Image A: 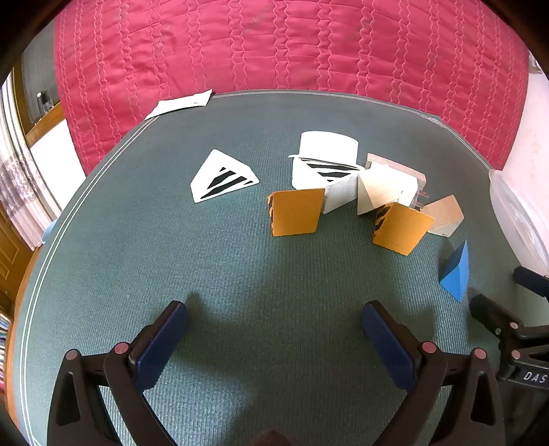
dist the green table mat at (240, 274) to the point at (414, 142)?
12.9 inches
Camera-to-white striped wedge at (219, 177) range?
6.2 inches
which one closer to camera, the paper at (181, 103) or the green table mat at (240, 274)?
The green table mat
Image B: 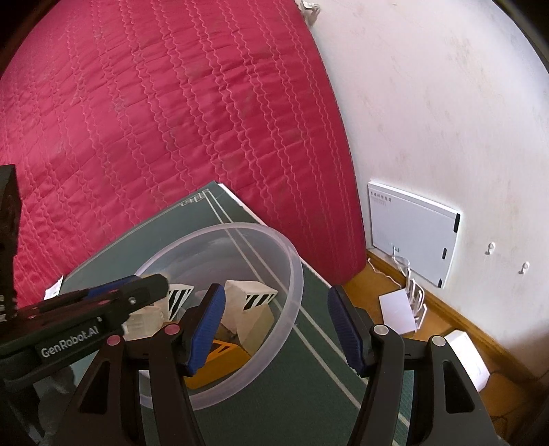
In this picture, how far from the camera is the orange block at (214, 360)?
4.9 inches
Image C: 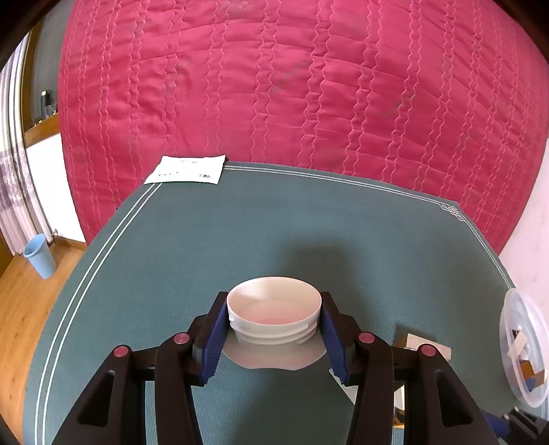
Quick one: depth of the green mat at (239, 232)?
10.8 inches
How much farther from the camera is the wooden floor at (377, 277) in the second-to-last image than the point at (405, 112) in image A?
23.8 inches
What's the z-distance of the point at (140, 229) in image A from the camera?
5.9 inches
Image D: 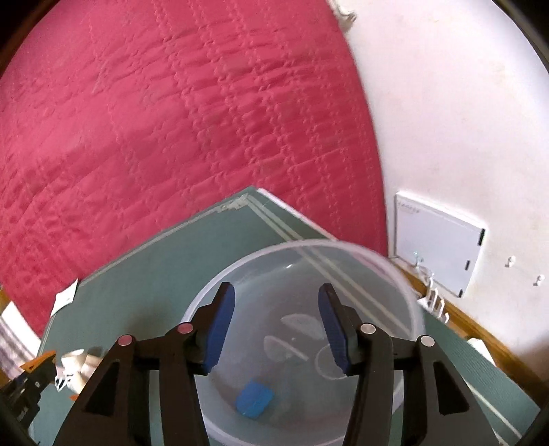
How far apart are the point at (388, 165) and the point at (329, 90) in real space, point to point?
14.9 inches
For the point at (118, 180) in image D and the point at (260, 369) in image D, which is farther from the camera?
The point at (118, 180) in image D
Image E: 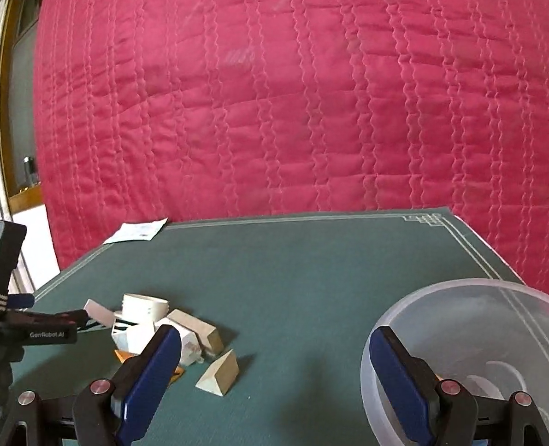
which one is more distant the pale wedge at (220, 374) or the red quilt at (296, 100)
The red quilt
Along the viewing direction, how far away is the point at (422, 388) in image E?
2.5 inches
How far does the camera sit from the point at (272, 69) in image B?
20.4 inches
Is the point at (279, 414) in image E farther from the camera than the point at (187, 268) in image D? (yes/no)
No
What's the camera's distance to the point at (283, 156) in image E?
23.0 inches
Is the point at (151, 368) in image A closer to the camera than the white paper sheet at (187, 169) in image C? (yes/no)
Yes
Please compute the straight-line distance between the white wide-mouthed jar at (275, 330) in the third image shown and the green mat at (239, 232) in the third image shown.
7.8 inches
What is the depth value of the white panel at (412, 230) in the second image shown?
26.0 inches
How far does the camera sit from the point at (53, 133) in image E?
27.4 inches
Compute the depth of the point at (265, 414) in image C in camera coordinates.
4.4 inches
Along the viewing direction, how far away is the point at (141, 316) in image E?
9.8 inches
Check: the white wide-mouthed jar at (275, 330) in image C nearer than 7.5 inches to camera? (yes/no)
Yes
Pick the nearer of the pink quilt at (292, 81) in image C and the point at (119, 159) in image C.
The pink quilt at (292, 81) in image C
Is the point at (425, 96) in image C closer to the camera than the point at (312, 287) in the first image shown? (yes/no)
No
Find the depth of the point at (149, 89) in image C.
14.0 inches
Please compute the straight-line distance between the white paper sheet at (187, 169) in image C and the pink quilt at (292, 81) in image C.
10.6 inches
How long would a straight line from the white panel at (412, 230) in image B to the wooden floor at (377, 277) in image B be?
15.6 inches
